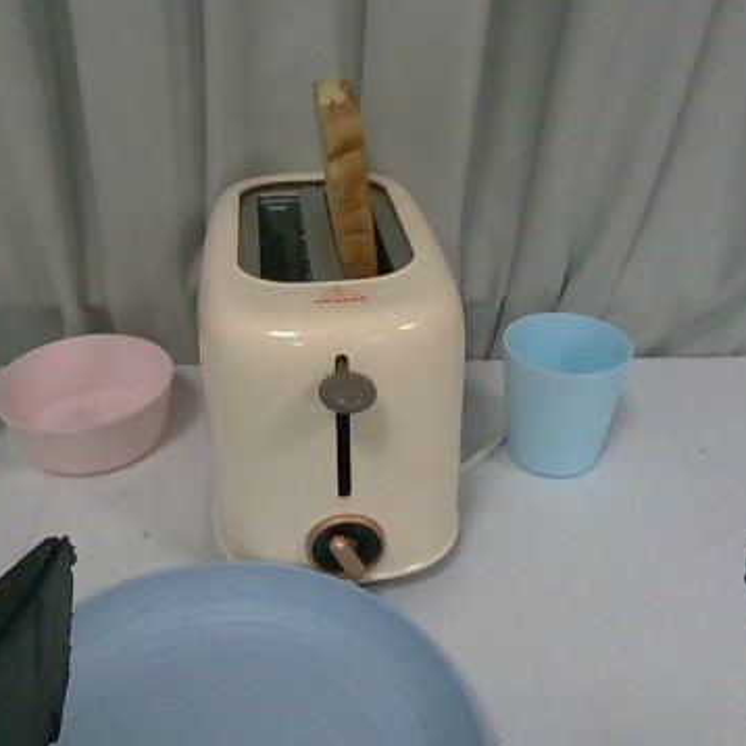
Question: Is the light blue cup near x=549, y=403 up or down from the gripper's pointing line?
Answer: In the tool frame, pointing straight at the light blue cup near x=549, y=403 requires the gripper to move down.

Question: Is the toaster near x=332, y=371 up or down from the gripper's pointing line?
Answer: To aim directly at the toaster near x=332, y=371, the end effector must shift, in its own frame, down.

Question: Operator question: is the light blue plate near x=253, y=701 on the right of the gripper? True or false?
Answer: False

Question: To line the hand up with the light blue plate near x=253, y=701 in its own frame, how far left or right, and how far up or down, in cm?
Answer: It's 3.5 centimeters to the left and 25.1 centimeters down.

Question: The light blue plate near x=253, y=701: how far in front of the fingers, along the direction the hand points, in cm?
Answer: 16.9 centimeters forward.

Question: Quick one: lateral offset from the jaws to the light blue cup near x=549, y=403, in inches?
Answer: 5.1 inches to the right, roughly.

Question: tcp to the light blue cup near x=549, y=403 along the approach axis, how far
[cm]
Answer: About 33.1 centimeters.

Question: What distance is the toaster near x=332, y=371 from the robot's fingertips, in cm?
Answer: It's 26.2 centimeters.

